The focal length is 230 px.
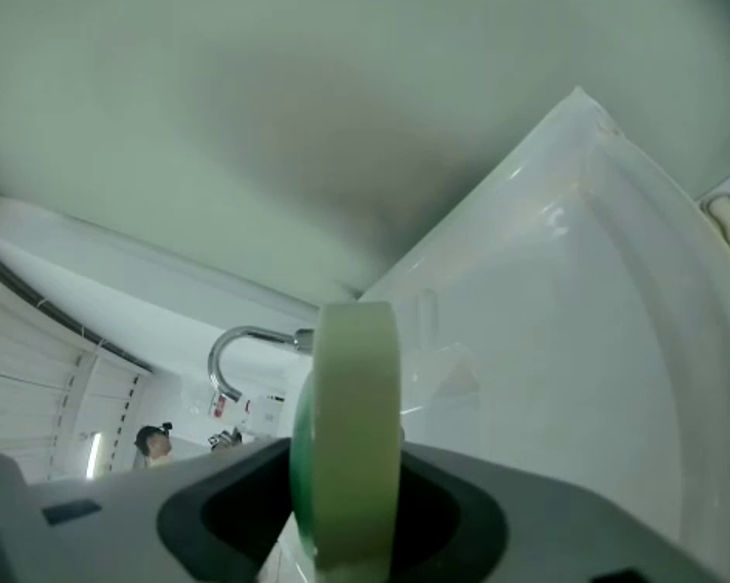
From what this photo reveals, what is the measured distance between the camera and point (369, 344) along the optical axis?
0.259ft

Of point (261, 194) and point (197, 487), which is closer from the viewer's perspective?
point (197, 487)

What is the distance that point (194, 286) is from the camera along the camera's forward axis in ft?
2.01

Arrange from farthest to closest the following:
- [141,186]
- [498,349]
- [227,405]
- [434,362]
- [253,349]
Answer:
[227,405], [253,349], [141,186], [434,362], [498,349]

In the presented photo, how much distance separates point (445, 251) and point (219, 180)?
1.394 ft

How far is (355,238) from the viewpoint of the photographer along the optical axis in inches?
19.25

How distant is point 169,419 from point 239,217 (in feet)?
15.36

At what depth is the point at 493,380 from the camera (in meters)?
0.20

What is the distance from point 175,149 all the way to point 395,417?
53.9cm

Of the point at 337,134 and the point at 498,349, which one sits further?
the point at 337,134

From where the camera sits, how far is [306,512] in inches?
2.52

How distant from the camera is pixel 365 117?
0.987ft

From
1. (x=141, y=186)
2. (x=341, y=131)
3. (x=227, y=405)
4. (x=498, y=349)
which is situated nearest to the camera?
(x=498, y=349)

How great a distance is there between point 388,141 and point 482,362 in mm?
318

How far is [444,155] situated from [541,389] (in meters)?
0.33

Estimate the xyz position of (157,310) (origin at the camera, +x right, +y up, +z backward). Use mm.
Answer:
(-650, -43, -566)

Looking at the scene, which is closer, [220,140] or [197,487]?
[197,487]

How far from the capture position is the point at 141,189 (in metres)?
0.39

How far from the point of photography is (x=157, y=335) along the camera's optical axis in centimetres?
87.3

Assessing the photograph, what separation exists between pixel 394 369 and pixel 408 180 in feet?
1.20

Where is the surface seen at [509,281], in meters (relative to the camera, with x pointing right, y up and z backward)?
(0.145, 0.013, -0.224)

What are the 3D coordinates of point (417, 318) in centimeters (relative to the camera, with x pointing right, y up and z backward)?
(7.3, -3.7, -32.3)

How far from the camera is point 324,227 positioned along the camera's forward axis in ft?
1.55
